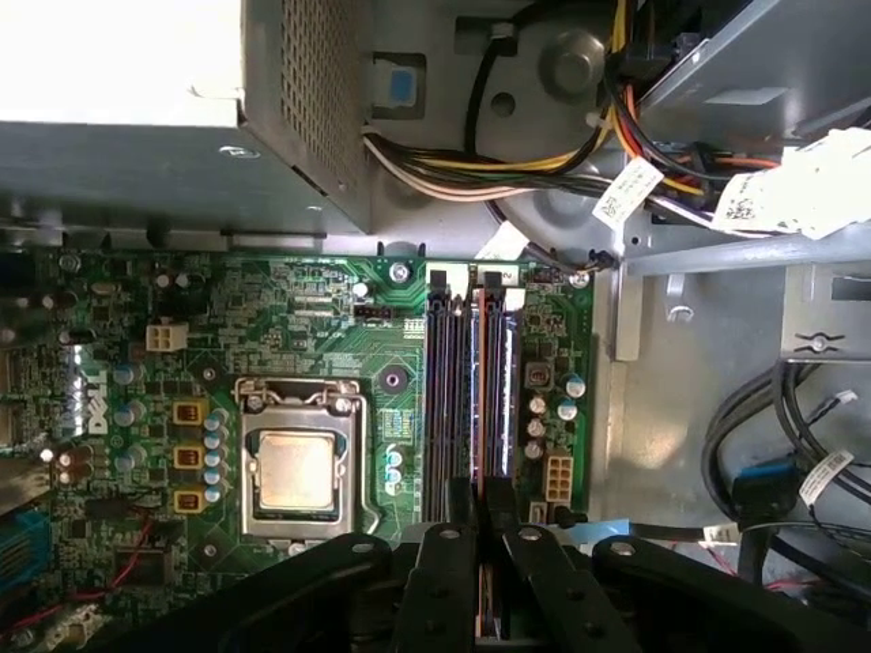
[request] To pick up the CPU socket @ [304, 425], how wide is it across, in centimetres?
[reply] Just about 5 centimetres.
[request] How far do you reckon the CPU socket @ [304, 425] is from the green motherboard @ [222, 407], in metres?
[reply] Close to 0.03 metres.
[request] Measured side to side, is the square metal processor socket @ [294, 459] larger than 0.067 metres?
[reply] no
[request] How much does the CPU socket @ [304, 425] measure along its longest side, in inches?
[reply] My estimate is 3 inches.
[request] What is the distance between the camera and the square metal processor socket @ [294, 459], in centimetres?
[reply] The camera is 22 centimetres from the square metal processor socket @ [294, 459].
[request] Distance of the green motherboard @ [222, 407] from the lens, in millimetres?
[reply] It's about 219 millimetres away.
